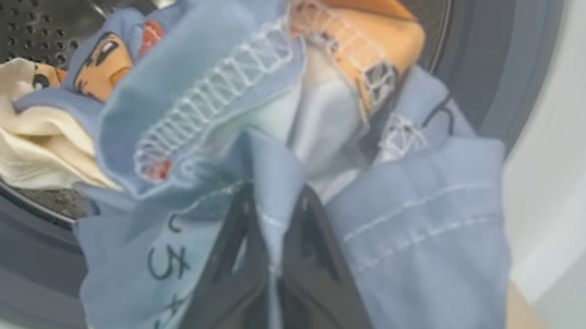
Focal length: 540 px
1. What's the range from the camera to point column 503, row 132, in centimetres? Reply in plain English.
The estimated depth of point column 503, row 132 from the camera is 27.2 centimetres.
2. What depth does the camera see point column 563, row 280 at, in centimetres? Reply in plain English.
Looking through the camera, point column 563, row 280 is about 32.9 centimetres away.
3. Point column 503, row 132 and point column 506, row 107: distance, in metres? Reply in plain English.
The real-world distance between point column 503, row 132 and point column 506, row 107 is approximately 0.015 metres.
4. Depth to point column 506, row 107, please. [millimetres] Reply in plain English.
Relative to the camera, point column 506, row 107 sits at a depth of 263 millimetres.
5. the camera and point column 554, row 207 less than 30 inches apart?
Yes
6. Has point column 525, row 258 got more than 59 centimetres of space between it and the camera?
No
